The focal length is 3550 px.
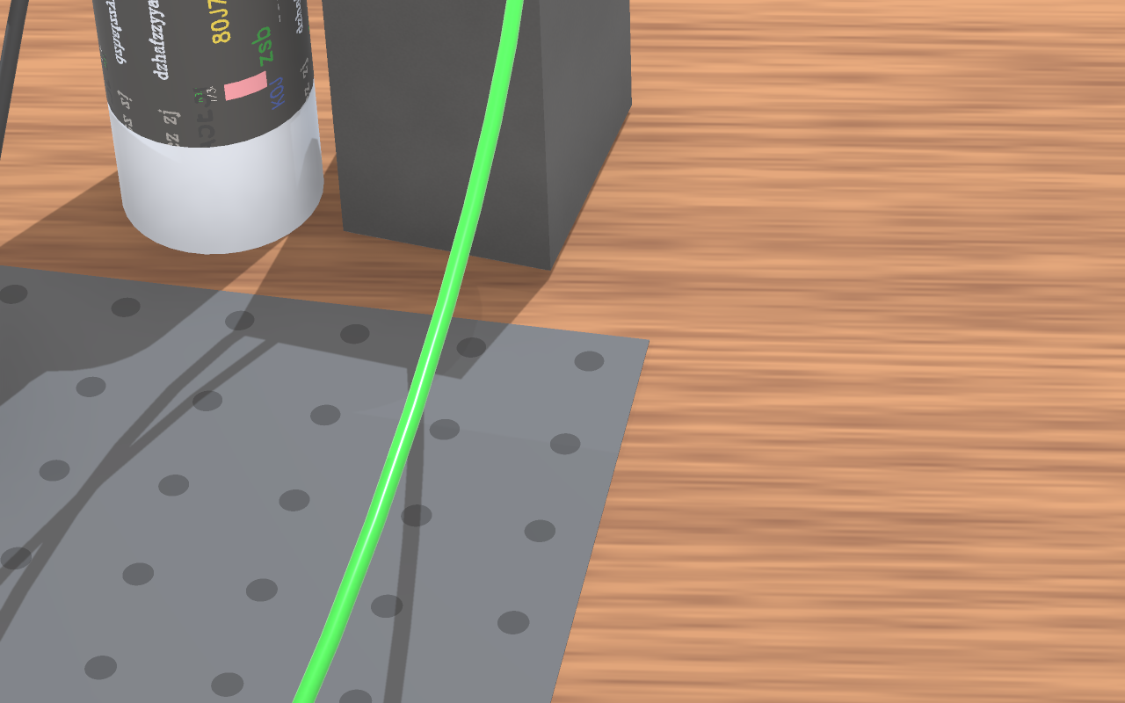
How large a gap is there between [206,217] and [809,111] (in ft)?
0.614

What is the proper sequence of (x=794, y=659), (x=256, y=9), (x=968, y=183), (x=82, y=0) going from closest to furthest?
(x=794, y=659)
(x=256, y=9)
(x=968, y=183)
(x=82, y=0)

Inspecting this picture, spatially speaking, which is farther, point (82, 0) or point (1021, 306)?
point (82, 0)

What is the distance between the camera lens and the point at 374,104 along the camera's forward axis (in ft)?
3.273

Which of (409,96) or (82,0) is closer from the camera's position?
(409,96)

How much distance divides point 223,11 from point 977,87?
0.243 metres

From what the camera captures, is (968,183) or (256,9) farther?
(968,183)

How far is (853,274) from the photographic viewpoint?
1017 mm

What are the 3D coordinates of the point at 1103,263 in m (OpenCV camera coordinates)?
(0.155, -0.025, 1.018)

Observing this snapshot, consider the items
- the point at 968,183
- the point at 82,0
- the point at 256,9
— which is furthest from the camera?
the point at 82,0

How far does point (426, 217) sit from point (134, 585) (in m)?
0.151

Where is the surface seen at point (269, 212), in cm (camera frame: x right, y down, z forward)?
(-8.5, -4.0, 102.8)

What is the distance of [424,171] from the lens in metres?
1.009

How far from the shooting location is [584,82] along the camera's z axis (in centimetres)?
101.6

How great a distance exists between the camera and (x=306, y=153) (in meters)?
1.029

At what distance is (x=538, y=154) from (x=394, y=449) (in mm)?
290

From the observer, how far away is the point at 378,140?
3.301 ft

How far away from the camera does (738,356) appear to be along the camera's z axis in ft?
3.259

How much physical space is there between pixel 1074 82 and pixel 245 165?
0.841ft

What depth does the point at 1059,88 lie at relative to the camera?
1.078 metres

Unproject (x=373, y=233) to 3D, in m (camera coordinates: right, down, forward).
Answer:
(-0.055, -0.034, 1.031)

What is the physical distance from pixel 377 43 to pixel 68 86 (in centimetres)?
15.0

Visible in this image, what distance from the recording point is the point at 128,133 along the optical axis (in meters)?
1.014
